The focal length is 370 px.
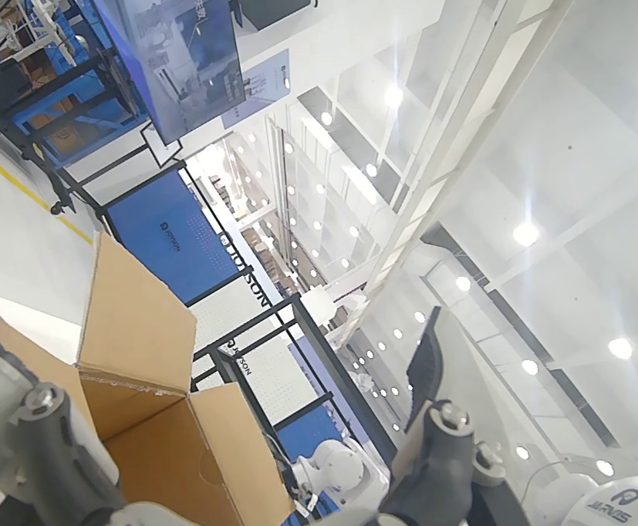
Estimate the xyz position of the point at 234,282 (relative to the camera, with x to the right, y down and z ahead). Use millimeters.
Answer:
(-798, 184, 3465)

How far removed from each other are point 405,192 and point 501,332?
269.8 centimetres

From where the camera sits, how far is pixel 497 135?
5116 mm

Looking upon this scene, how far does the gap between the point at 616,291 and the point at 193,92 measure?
5089 millimetres

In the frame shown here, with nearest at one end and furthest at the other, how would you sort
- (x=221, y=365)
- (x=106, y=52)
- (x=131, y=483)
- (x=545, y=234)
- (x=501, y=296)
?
(x=131, y=483) → (x=221, y=365) → (x=106, y=52) → (x=545, y=234) → (x=501, y=296)

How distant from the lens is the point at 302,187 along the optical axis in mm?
6650

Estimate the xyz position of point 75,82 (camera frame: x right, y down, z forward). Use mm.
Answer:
(-1698, -1293, 2409)

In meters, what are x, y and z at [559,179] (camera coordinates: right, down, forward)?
(2.764, -0.958, 4.775)

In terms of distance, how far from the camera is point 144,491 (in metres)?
0.46

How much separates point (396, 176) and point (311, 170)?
143.8cm

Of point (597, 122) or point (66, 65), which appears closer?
point (66, 65)

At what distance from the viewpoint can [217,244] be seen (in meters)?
3.61

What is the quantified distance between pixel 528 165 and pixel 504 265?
152.4cm

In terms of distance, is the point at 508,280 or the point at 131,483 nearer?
the point at 131,483

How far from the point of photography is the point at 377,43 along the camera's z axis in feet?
14.14

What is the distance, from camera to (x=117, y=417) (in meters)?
0.43

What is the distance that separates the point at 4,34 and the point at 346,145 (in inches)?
180.31

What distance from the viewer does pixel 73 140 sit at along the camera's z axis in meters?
2.80

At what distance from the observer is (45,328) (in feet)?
1.65

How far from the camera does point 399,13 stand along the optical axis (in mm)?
4161

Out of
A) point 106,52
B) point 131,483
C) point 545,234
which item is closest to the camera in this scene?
point 131,483

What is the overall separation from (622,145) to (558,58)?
113.6 centimetres

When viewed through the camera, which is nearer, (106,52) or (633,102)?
(106,52)
